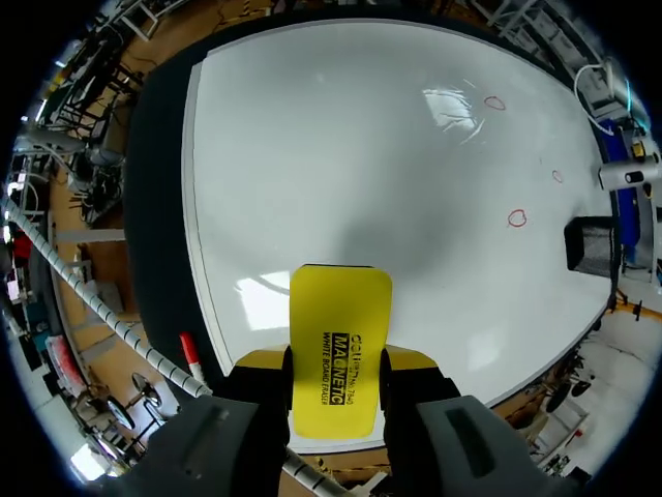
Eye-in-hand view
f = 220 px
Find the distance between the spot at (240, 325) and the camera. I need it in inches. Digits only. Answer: 7.6
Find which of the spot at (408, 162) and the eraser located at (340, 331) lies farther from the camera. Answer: spot at (408, 162)
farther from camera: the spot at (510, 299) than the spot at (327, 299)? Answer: Yes.
